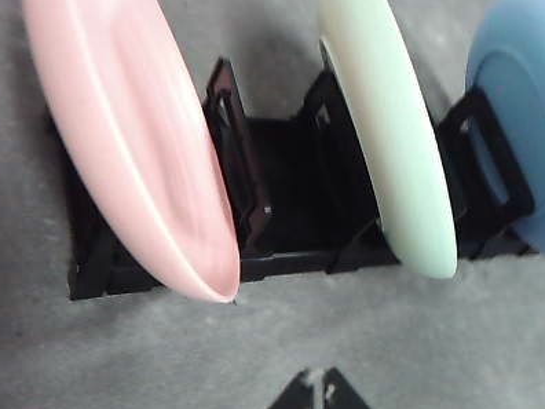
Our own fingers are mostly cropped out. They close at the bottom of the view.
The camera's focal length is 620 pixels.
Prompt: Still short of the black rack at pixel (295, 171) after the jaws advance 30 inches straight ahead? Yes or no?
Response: No

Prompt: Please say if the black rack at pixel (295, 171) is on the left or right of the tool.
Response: Left

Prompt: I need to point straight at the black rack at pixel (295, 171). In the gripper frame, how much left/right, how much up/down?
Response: 0.7 inches to the left; 1.4 inches down

